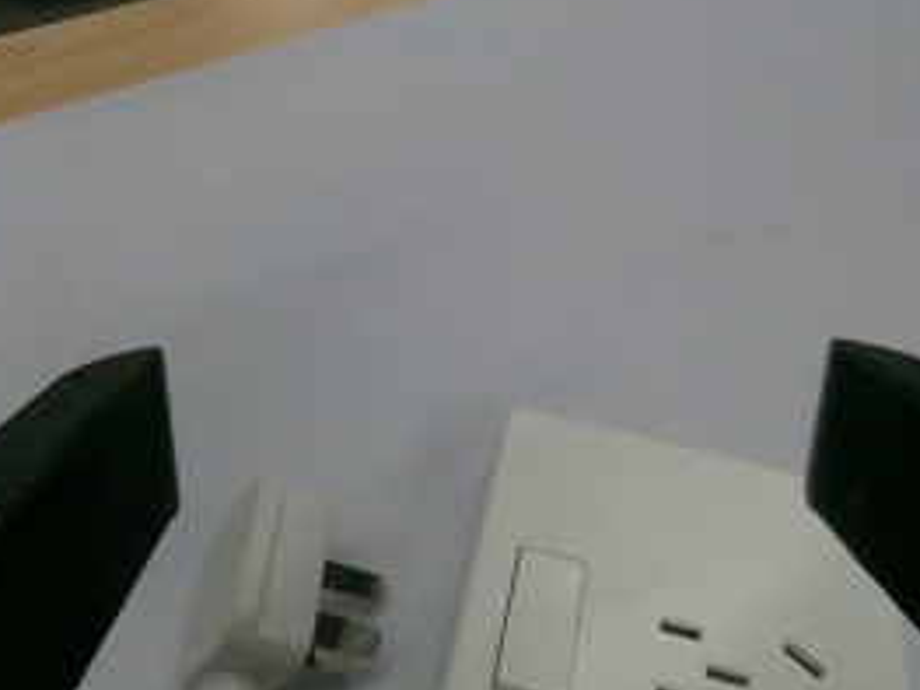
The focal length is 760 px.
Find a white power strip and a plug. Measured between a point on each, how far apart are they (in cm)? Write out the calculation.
White power strip: at (683, 628), depth: about 14.7 cm
Plug: at (260, 632), depth: about 13.5 cm
Difference across the image: about 8.0 cm
Depth difference = 14.7 - 13.5 = 1.2 cm
Total distance = sqrt(difference across the image^2 + depth difference^2) = sqrt(8.0^2 + 1.2^2) = 8.1 cm
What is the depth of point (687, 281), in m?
0.236
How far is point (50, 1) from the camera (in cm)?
145.6
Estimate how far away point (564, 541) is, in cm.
15.7
